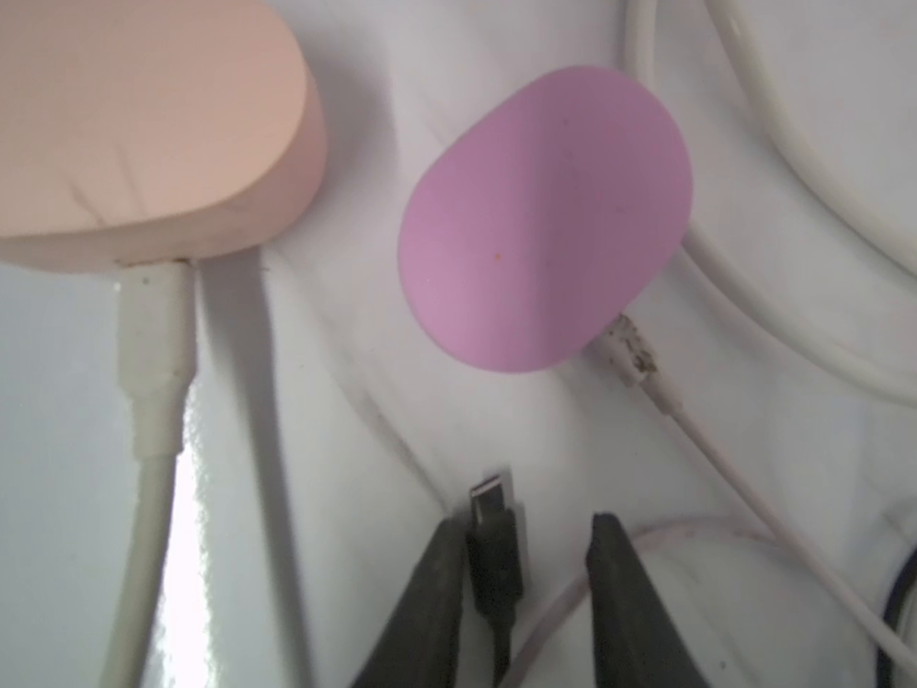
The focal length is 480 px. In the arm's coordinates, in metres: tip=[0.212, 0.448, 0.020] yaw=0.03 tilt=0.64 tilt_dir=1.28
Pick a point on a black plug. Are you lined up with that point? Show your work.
Black plug: at (494, 535)
Where the gripper would land if lowered vertically: (522, 554)
Offset right in the image ≈ -0.006 m
Offset up in the image ≈ 0.004 m
Image right, in the arm's axes = (cos(yaw), sin(yaw)) = (cos(0.03), sin(0.03)) = (1.000, 0.030)
Image up, in the arm's axes = (-sin(yaw), cos(yaw)) = (-0.030, 1.000)
Move = offset right × image right + offset up × image up = -0.006 × (1.000, 0.030) + 0.004 × (-0.030, 1.000) = (-0.006, 0.004) m
Goal = tip + move = (0.212, 0.448) + (-0.006, 0.004) = (0.206, 0.452) m
Length of the move = √((-0.006)² + 0.004²) = 0.007 m
Lined up (within 0.02 m)? 0.007 < 0.02, so yes
